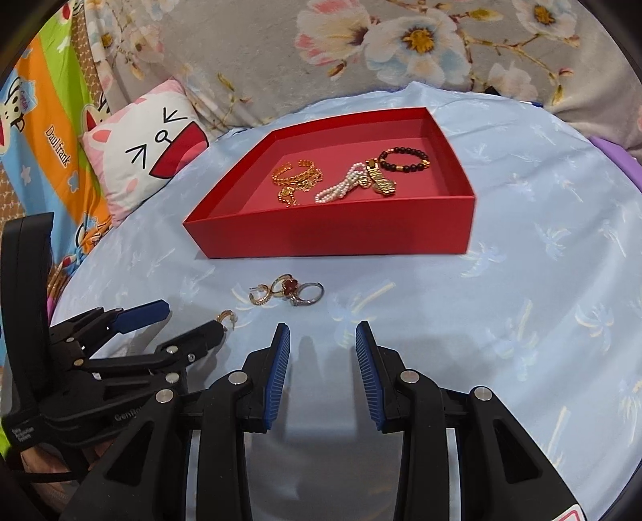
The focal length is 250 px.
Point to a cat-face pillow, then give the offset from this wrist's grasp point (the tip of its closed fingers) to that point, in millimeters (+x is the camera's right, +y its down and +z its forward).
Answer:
(145,152), offset (-448, -332, 327)

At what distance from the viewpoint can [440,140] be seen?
21.3 centimetres

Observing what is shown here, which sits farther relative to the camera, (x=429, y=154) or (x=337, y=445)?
(x=429, y=154)

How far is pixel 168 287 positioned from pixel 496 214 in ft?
1.087

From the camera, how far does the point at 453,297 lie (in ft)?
0.468

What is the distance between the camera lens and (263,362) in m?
0.090

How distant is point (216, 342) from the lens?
15.5 centimetres

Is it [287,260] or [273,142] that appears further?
[273,142]

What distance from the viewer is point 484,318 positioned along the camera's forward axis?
4.96 inches

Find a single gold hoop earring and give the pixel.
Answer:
(226, 314)

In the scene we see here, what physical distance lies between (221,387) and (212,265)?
18.3 cm

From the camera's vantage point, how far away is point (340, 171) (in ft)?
0.943

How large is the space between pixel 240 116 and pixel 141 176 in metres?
0.317

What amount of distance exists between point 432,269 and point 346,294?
0.206ft

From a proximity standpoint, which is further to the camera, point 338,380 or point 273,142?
point 273,142

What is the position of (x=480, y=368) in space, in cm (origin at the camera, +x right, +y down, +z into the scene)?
(8.6, 5.3, 10.8)

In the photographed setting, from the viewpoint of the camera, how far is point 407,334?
13.7 centimetres

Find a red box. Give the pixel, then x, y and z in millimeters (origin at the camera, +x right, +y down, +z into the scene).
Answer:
[341, 237], at (14, -23, 176)

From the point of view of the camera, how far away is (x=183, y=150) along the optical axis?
516mm

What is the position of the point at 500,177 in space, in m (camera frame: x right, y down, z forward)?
(0.196, -0.102, 0.209)
